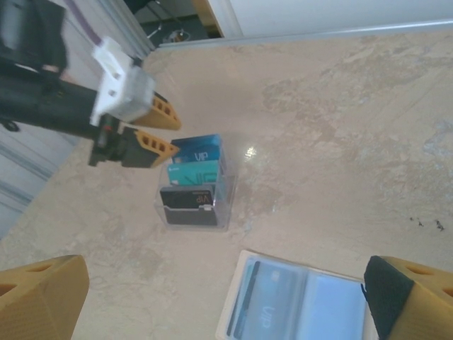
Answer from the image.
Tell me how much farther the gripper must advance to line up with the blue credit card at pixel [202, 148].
12.3 in
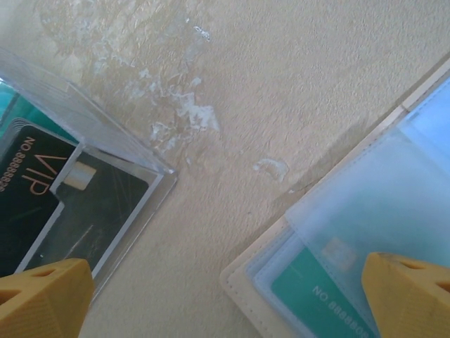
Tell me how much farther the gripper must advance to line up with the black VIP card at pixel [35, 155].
1.1 in
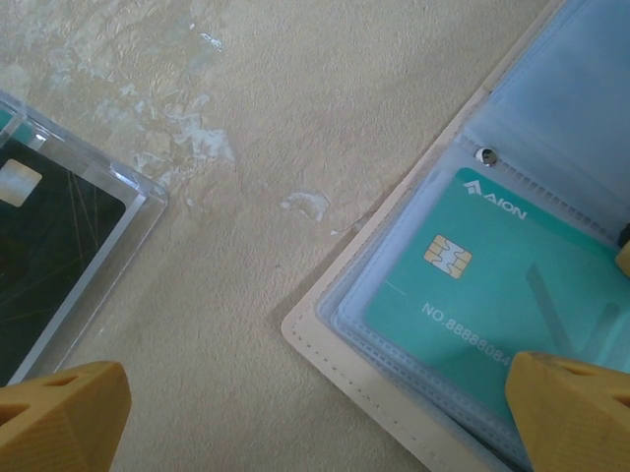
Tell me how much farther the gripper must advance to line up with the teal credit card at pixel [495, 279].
0.7 in
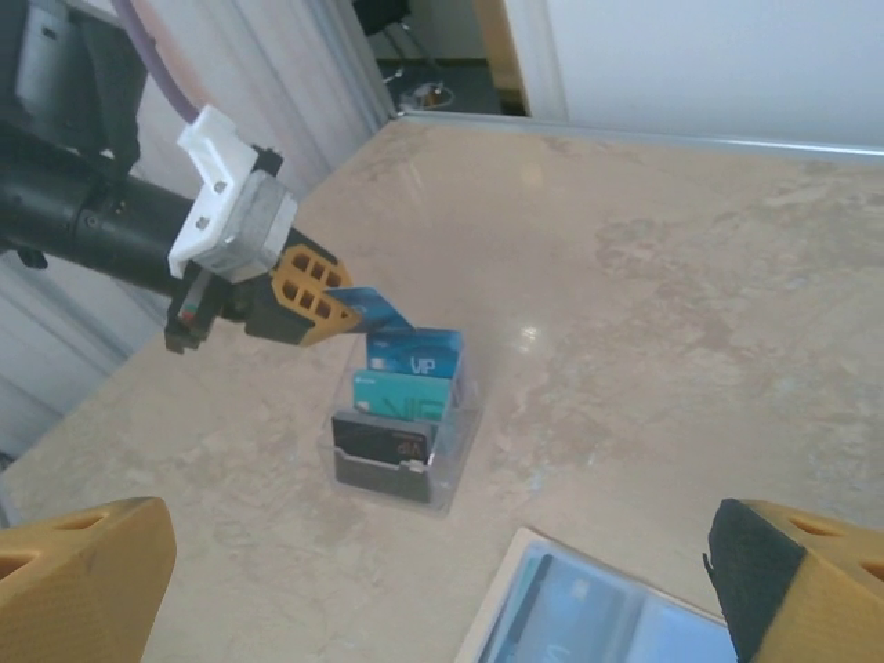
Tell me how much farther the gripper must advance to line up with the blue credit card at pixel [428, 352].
11.9 in
